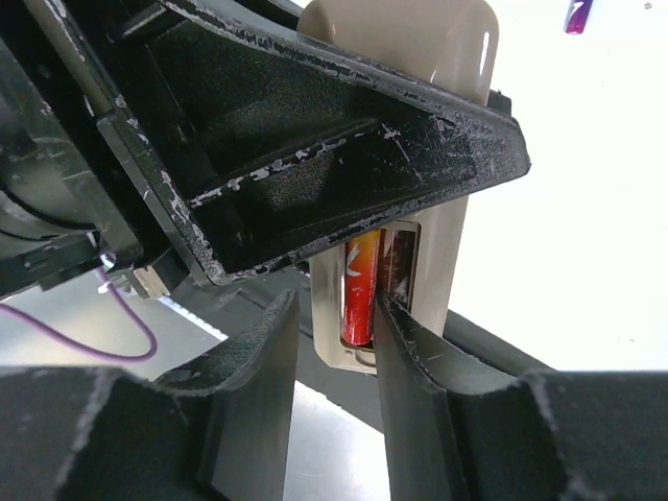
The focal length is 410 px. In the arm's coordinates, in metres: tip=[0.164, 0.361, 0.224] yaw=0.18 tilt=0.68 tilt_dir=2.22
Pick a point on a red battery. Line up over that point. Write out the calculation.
Red battery: at (362, 247)
Spot straight below the gripper: (335, 299)
Offset right in the image ≈ 0.014 m
Offset up in the image ≈ 0.024 m
Image right, in the arm's axes = (cos(yaw), sin(yaw)) = (cos(0.18), sin(0.18)) = (0.984, 0.179)
Image up, in the arm's axes = (-sin(yaw), cos(yaw)) = (-0.179, 0.984)
Move = offset right × image right + offset up × image up = 0.014 × (0.984, 0.179) + 0.024 × (-0.179, 0.984) = (0.009, 0.026) m
Goal = tip + move = (0.164, 0.361) + (0.009, 0.026) = (0.173, 0.387) m
Length of the move = √(0.009² + 0.026²) = 0.028 m
Already lined up (within 0.02 m)? 0.028 ≥ 0.02, so no
